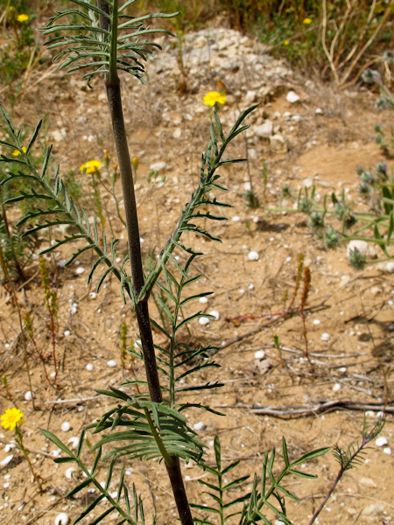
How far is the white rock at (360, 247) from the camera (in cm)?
99.8
